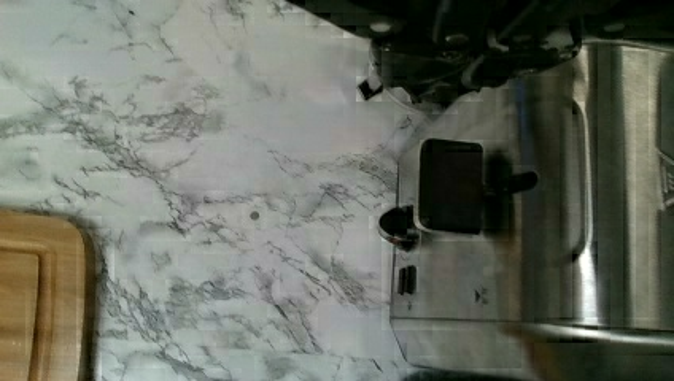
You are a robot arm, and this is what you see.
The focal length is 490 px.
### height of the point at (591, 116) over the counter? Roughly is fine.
182 millimetres

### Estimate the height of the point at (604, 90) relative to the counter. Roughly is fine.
184 millimetres

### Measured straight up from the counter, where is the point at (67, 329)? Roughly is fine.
19 millimetres

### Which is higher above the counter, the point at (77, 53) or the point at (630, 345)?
the point at (630, 345)

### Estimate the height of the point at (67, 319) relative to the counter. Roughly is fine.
19 millimetres

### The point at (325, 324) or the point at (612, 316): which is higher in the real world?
the point at (612, 316)

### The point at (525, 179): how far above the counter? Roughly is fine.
164 millimetres

